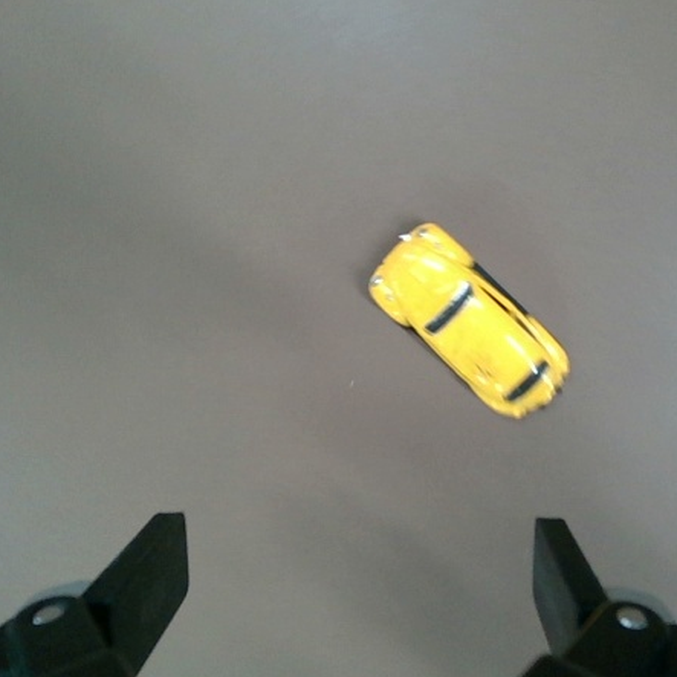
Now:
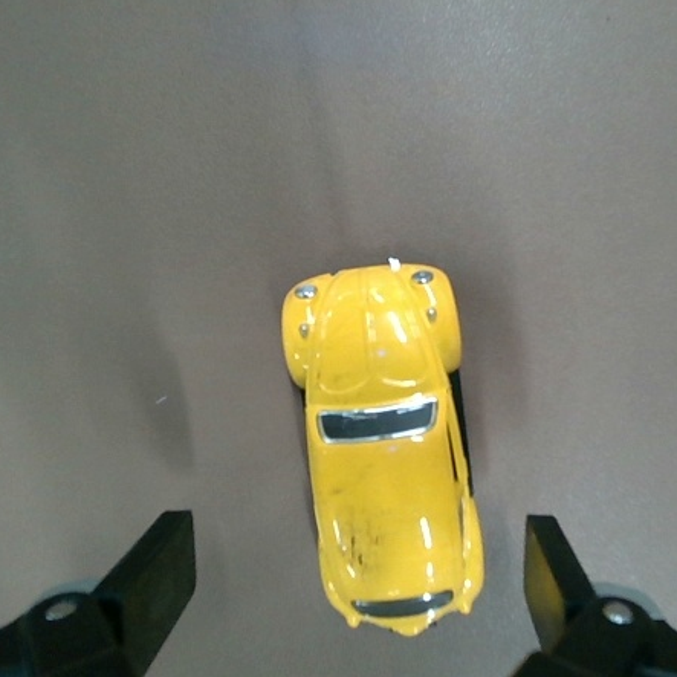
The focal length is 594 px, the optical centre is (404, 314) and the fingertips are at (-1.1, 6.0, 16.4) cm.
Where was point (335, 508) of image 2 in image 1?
[462, 360]
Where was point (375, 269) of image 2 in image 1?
[398, 246]
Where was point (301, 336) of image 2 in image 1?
[390, 301]
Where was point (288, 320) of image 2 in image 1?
[378, 299]
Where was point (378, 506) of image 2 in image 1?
[477, 342]
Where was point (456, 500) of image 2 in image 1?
[514, 319]
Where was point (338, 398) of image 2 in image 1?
[425, 314]
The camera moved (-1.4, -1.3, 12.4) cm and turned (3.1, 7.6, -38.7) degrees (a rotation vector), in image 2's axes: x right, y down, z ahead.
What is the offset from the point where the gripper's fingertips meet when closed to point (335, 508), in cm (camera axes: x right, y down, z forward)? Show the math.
Same point in image 1: (462, 360)
Lens distortion: small
With the camera's turn undone = (462, 360) rotated by (-3.1, -7.6, 38.7) degrees = (337, 391)
Disparity in y = 391 - 508 = -117 px
Pixels from centre = 391 - 314 = 77 px
Depth = (focal length · move down - pixels from centre · move ahead) / disparity = (594 · (-1.3) - 77 · 12.4) / (-117) = (-772.2 - 954.8) / (-117) = -1727 / (-117) = 14.8 cm
Right of the camera = (x - centre x) · depth / focal length = (335 - 404) · 14.8 / 594 = -1.7 cm
Down from the camera = (y - centre y) · depth / focal length = (508 - 314) · 14.8 / 594 = 4.8 cm
Offset = (right, down, depth) - fingertips = (-1.7, 4.8, 14.8) - (-1.1, 6.0, 16.4) = (-0.6, -1.2, -1.6) cm
Between the fingers? maybe
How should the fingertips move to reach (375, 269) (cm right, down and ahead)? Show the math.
Same point in image 1: (398, 246)
Lens distortion: small
With the camera's turn undone = (398, 246) rotated by (-3.1, -7.6, 38.7) degrees = (358, 261)
Disparity in x = 358 - 375 = -17 px
Pixels from centre = 358 - 404 = -46 px
Depth = (focal length · move right - pixels from centre · move ahead) / disparity = (594 · (-1.4) - (-46) · 12.4) / (-17) = (-831.6 - (-570.4)) / (-17) = -261.2 / (-17) = 15.4 cm
Right of the camera = (x - centre x) · depth / focal length = (375 - 404) · 15.4 / 594 = -0.8 cm
Down from the camera = (y - centre y) · depth / focal length = (269 - 314) · 15.4 / 594 = -1.2 cm
Offset = (right, down, depth) - fingertips = (-0.8, -1.2, 15.4) - (-1.1, 6.0, 16.4) = (0.3, -7.2, -1.0) cm
Between the fingers? no
